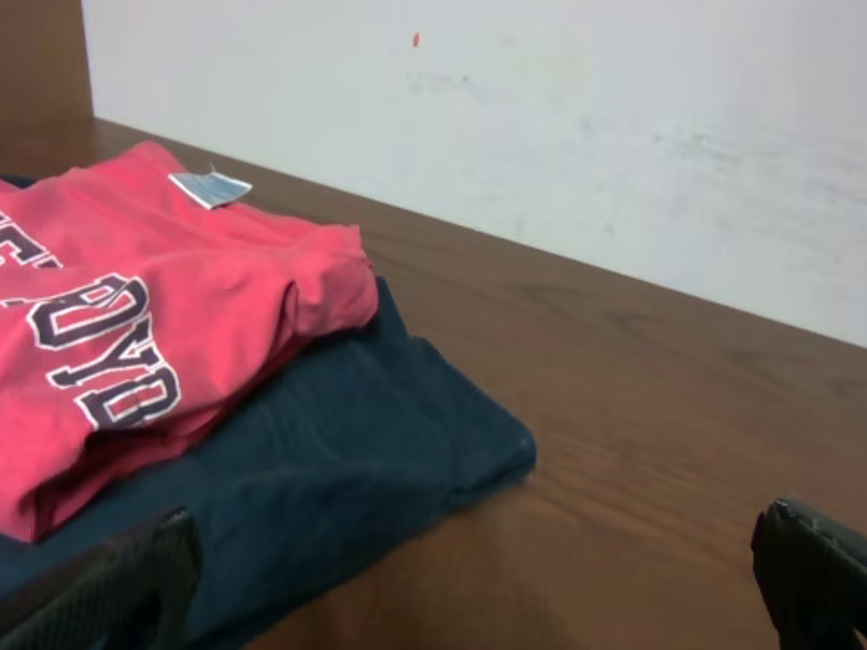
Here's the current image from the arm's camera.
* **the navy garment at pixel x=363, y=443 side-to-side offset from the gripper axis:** 2.0 in left
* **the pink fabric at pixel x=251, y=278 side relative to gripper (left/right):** left
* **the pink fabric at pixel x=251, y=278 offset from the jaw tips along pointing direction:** 6.5 in
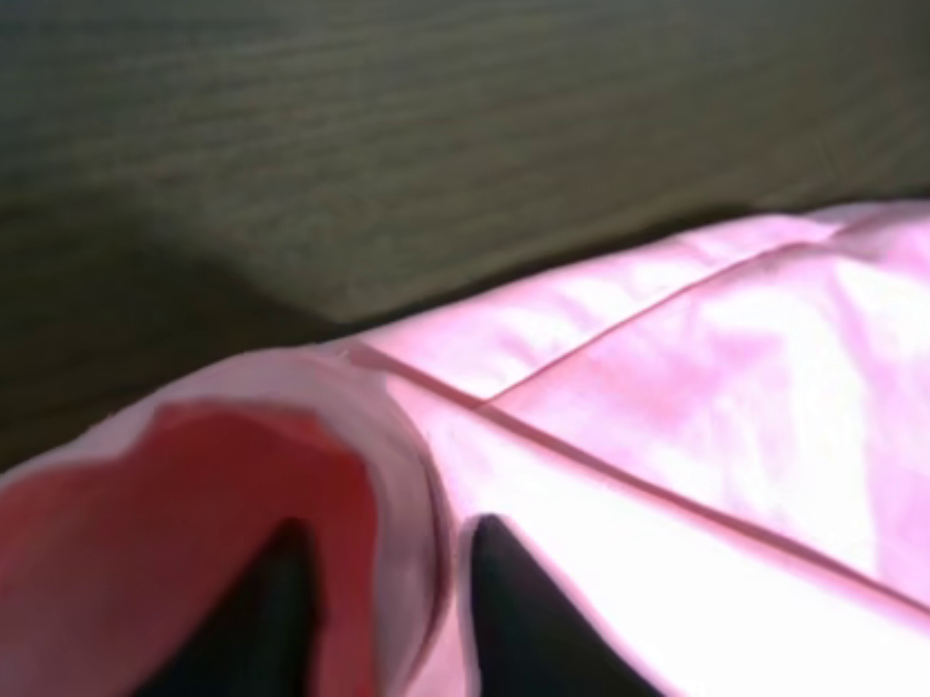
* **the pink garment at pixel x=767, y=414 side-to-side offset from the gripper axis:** 3.6 in right
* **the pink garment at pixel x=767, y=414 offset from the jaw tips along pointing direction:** 2.9 in
